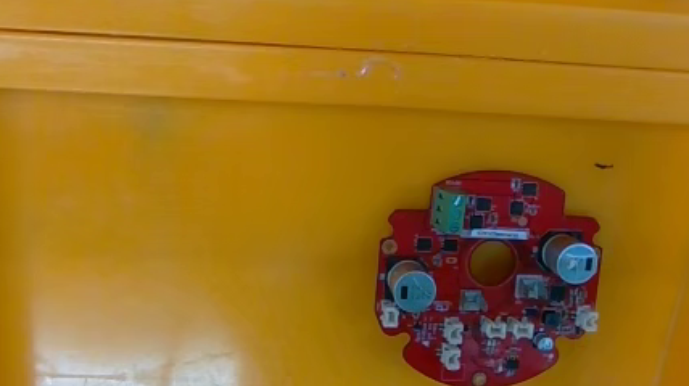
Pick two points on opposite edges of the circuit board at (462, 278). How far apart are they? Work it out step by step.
Physical size ≈ 9.0 cm
Endpoints: (378, 274), (598, 286)
Size in pixels = √((598 − 378)² + (286 − 274)²) = 220 px
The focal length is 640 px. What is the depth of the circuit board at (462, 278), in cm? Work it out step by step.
Distance = focal length × physical size / size in pixels = 640 × 9.0 / 220 = 26.2 cm
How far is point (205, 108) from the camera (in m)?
0.235
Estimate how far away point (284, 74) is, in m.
0.169
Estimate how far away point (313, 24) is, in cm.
16.5
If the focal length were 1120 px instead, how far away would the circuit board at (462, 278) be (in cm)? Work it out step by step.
Distance = focal length × physical size / size in pixels = 1120 × 9.0 / 220 = 45.8 cm
